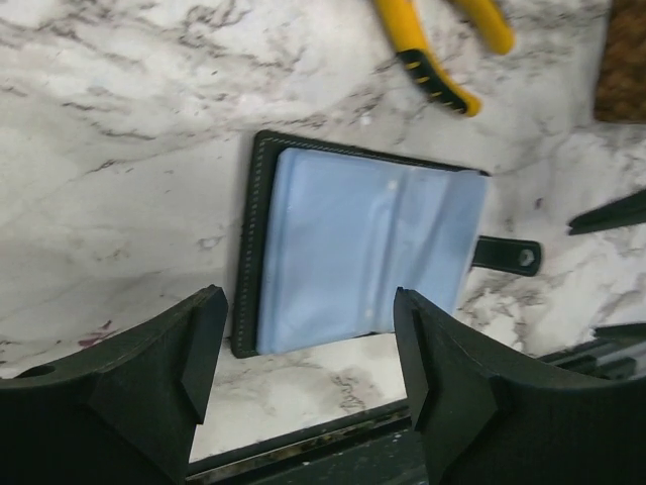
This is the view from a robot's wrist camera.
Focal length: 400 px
distance from camera to the spot at (x=77, y=181)? Roughly is fine. Answer: 140mm
Let me check the distance from the spot at (x=361, y=353) to the spot at (x=356, y=248). Roughly is fine. Answer: 72mm
distance from camera to the spot at (x=603, y=302)? Roughly is fine. Answer: 401mm
What distance is the spot at (x=545, y=228) from the camera at? Roughly is fine. Answer: 307mm
Is the spot at (x=63, y=261) farther from the camera than the spot at (x=361, y=353), or is it the other way around? Answer: the spot at (x=361, y=353)
Range to the spot at (x=369, y=199)? Roughly is fine. Answer: 202mm
the depth at the spot at (x=356, y=248)? Roughly is fine. Answer: 206mm
